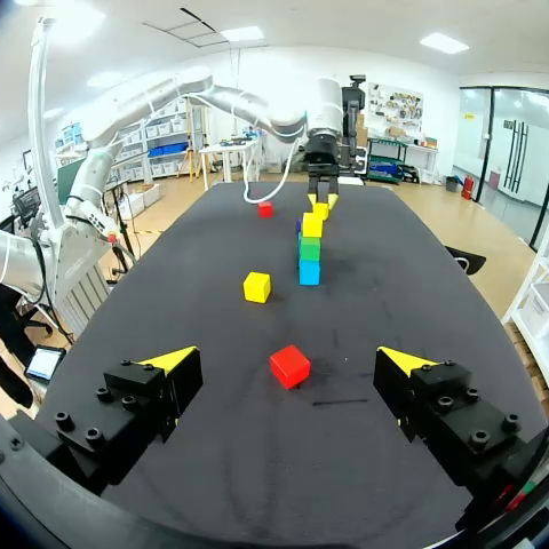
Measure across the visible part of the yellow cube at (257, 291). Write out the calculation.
Physical size ≈ 4.3 cm
Endpoints: (257, 272), (257, 302)
Apparent size = 302 − 272 = 30 px
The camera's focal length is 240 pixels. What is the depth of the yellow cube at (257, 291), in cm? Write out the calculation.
Depth = focal length × physical size / apparent size = 240 × 4.3 / 30 = 34.4 cm
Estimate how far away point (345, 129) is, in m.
2.35
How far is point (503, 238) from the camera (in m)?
2.35
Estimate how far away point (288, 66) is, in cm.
325.0
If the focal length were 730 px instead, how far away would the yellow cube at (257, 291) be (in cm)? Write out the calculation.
Depth = focal length × physical size / apparent size = 730 × 4.3 / 30 = 104.6 cm
